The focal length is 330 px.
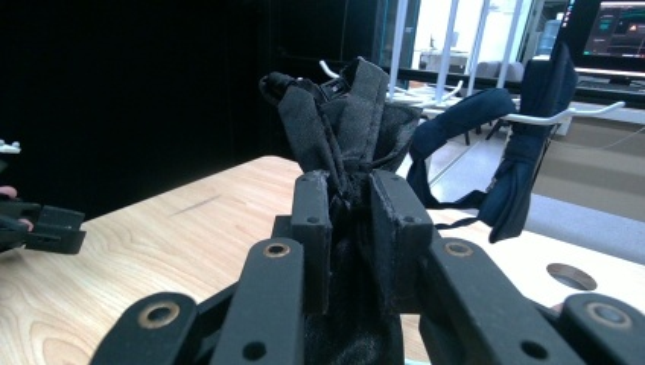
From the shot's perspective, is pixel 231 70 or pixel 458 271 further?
pixel 231 70

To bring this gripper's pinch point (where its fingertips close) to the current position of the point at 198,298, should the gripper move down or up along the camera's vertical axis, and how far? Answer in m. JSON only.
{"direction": "down", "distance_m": 0.109}

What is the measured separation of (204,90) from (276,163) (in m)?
0.760

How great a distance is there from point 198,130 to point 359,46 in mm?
714

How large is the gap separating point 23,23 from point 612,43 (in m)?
2.087

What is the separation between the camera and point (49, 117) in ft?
2.839

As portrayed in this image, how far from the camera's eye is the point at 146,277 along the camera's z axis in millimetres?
349

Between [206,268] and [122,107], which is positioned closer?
[206,268]

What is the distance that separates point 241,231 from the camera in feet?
1.435

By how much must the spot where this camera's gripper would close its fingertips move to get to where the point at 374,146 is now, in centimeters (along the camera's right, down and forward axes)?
(1.0, -1.9, 0.6)

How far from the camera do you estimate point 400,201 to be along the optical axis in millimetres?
85

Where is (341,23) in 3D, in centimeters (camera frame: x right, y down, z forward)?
(7.7, -61.7, 128.2)

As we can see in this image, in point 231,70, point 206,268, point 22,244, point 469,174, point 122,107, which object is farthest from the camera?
point 469,174

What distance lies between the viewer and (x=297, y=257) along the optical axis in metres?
0.068

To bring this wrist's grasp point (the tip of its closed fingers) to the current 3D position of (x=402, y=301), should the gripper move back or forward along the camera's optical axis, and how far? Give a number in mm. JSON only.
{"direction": "back", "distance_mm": 32}

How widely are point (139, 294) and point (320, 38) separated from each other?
48.90 inches

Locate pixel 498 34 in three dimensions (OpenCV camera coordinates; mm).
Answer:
(1490, -1250, 2773)

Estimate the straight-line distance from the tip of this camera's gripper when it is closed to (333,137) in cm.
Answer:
2.5

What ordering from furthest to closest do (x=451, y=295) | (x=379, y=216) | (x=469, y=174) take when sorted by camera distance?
(x=469, y=174), (x=379, y=216), (x=451, y=295)

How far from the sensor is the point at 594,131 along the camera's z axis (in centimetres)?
118.1

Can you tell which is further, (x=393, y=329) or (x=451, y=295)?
(x=393, y=329)

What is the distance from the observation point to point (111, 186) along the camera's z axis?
1060 millimetres

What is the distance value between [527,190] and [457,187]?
2.112 m

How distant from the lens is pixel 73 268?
35.7 centimetres

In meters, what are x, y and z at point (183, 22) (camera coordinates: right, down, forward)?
(-0.472, -0.547, 1.122)

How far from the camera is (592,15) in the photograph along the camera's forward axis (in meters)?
1.427

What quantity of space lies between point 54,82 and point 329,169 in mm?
1053
